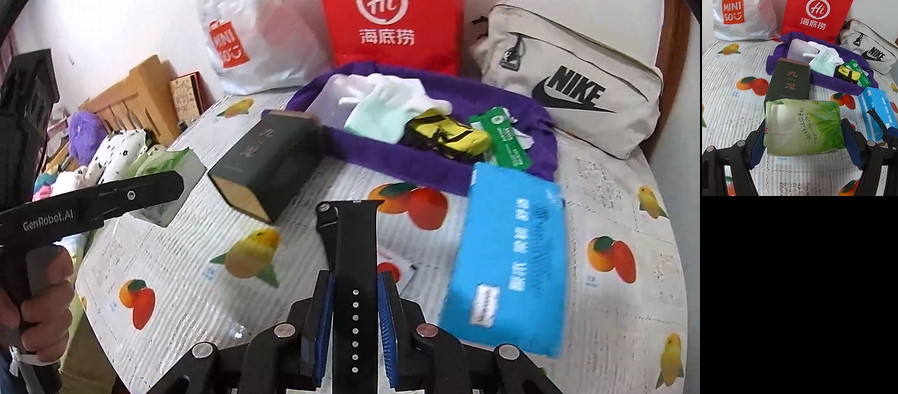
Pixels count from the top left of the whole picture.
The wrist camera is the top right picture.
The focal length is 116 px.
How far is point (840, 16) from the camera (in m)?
0.35
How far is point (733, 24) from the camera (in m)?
0.28
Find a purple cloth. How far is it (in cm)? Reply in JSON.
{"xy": [826, 79], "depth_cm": 30.6}
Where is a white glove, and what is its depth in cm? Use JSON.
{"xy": [825, 55], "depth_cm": 33.9}
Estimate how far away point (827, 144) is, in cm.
9.4
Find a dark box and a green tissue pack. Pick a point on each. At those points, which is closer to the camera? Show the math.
Dark box: at (789, 81), depth ≈ 22.0 cm
Green tissue pack: at (806, 127), depth ≈ 9.8 cm
Depths: 9.8 < 22.0
Closer: green tissue pack
